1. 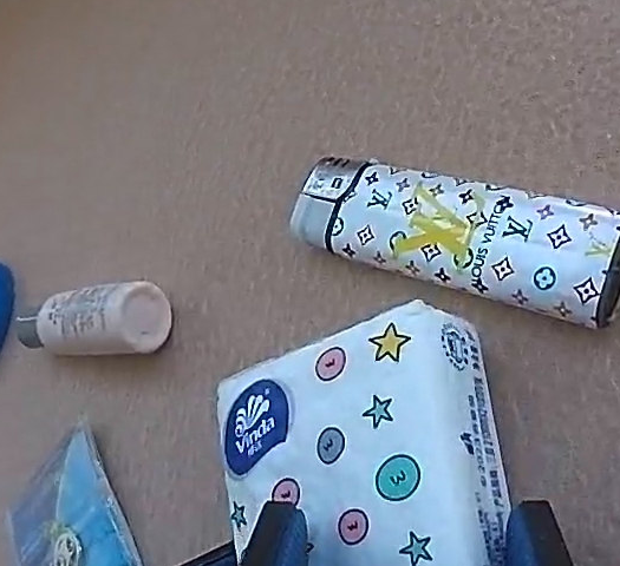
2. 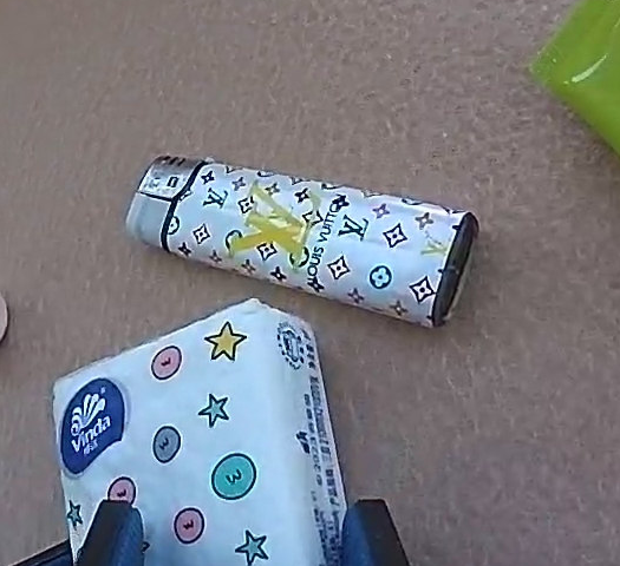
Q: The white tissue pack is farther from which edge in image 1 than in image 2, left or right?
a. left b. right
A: a
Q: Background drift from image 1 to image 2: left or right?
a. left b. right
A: a
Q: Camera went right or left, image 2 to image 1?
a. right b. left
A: b
